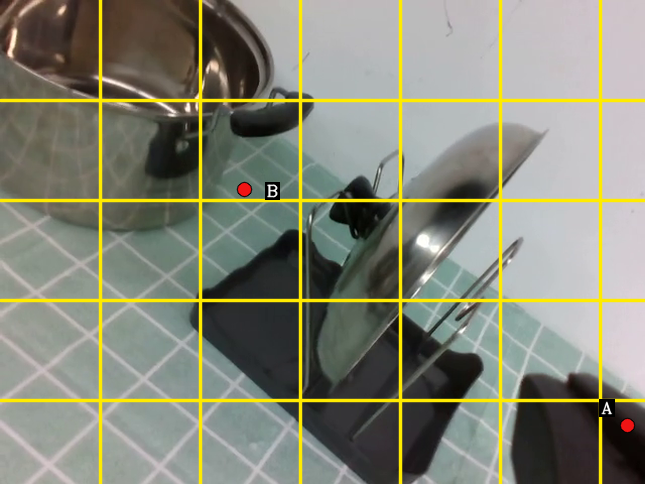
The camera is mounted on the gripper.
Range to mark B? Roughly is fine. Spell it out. Fifty-eight centimetres
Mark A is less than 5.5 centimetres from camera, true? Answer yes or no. No
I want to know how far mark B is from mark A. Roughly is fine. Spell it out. Fifty centimetres
